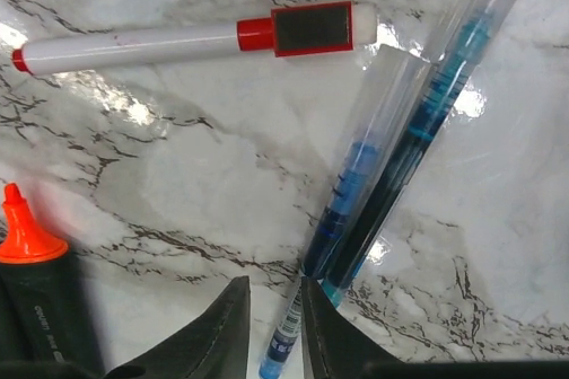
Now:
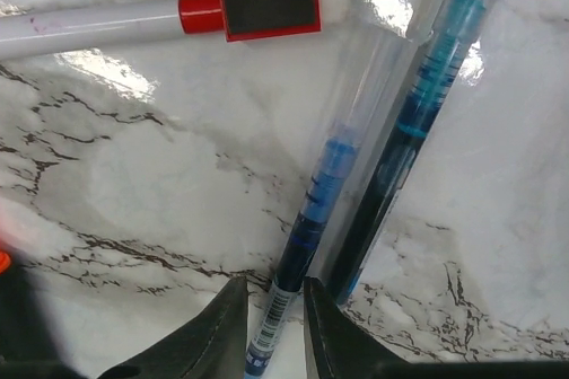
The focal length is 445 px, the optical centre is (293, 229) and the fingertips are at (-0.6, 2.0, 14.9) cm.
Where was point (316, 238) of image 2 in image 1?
[340, 229]
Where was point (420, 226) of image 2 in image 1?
[431, 222]
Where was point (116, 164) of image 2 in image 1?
[169, 162]
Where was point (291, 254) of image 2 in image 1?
[317, 245]
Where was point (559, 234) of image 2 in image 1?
[554, 232]
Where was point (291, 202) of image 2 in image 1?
[319, 199]
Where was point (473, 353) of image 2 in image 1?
[479, 346]
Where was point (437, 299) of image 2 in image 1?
[446, 292]
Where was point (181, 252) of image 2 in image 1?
[219, 243]
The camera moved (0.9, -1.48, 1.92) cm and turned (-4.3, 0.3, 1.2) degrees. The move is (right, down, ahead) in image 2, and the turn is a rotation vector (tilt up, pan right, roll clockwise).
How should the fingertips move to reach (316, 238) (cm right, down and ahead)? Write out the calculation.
In image 1: (340, 229)
Lens distortion: small
Corrected for the turn = (340, 229) rotated by (4.3, -0.3, -1.2) degrees = (337, 195)
Shift in y = 195 − 238 = -43 px
Pixels from centre = 195 − 229 = -34 px
Depth = (focal length × move down − pixels from centre × move ahead) ÷ shift = (445 × (-1.48) − (-34) × 1.92) ÷ (-43) = (-658.6 − (-65.28)) ÷ (-43) = -593.32 ÷ (-43) = 13.8 cm
Right of the camera = (x − centre x) × depth ÷ focal length = (316 − 293) × 13.8 ÷ 445 = 0.7 cm
Down from the camera = (y − centre y) × depth ÷ focal length = (238 − 229) × 13.8 ÷ 445 = 0.3 cm
Offset = (right, down, depth) − fingertips = (0.7, 0.3, 13.8) − (-0.6, 2.0, 14.9) = (1.3, -1.7, -1.1) cm
Between the fingers? no
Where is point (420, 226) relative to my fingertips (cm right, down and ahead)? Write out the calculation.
In image 1: (431, 222)
Lens distortion: small
Corrected for the turn = (431, 222) rotated by (4.3, -0.3, -1.2) degrees = (429, 186)
Shift in y = 186 − 226 = -40 px
Pixels from centre = 186 − 229 = -43 px
Depth = (focal length × move down − pixels from centre × move ahead) ÷ shift = (445 × (-1.48) − (-43) × 1.92) ÷ (-40) = (-658.6 − (-82.56)) ÷ (-40) = -576.04 ÷ (-40) = 14.4 cm
Right of the camera = (x − centre x) × depth ÷ focal length = (420 − 293) × 14.4 ÷ 445 = 4.1 cm
Down from the camera = (y − centre y) × depth ÷ focal length = (226 − 229) × 14.4 ÷ 445 = -0.1 cm
Offset = (right, down, depth) − fingertips = (4.1, -0.1, 14.4) − (-0.6, 2.0, 14.9) = (4.7, -2.1, -0.5) cm
Between the fingers? maybe
